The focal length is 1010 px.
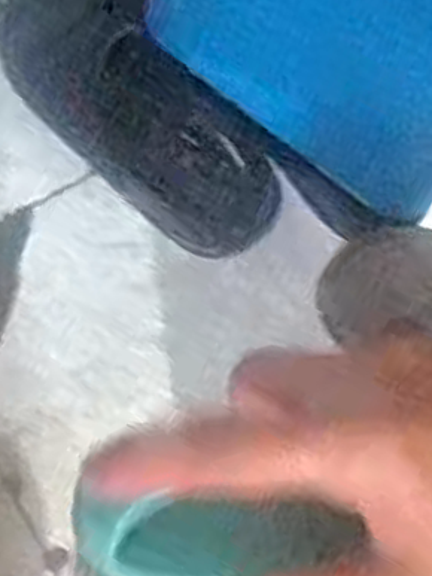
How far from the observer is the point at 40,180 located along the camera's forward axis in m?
0.67

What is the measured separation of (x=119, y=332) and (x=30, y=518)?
12.8cm

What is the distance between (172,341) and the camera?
2.081 ft

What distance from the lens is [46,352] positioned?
631 mm

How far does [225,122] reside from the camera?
2.164 feet

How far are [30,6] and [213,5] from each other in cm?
19.2

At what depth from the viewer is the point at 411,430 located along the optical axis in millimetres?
260

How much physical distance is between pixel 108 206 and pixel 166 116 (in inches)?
2.79

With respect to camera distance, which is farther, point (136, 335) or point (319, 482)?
point (136, 335)

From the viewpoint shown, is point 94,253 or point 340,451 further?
point 94,253

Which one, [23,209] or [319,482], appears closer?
[319,482]

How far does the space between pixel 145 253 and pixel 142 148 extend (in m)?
0.07

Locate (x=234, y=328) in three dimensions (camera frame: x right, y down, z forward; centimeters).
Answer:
(1.2, 2.5, 63.7)

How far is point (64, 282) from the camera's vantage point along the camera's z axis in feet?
2.13

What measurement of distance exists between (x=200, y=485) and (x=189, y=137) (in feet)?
1.39

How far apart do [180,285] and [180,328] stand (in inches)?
1.13

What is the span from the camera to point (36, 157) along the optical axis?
67.9 centimetres

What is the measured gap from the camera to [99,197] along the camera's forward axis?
0.67 meters

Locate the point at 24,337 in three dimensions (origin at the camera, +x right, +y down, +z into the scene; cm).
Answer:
(-12.2, 3.1, 63.4)

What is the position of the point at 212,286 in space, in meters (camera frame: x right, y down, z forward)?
(-0.003, -0.001, 0.645)

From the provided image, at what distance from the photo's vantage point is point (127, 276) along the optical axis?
0.65 meters
